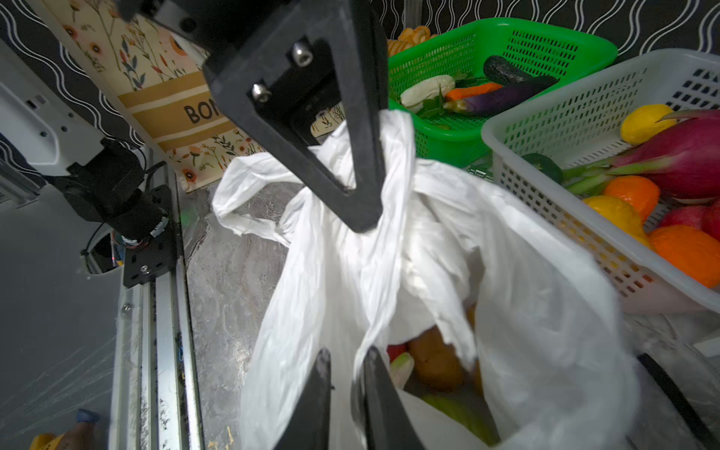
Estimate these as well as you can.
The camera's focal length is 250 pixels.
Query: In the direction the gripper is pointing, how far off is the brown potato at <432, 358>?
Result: ~8.4 centimetres
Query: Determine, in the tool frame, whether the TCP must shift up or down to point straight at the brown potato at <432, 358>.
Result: down
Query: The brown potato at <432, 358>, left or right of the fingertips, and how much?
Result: right by 7.8 centimetres
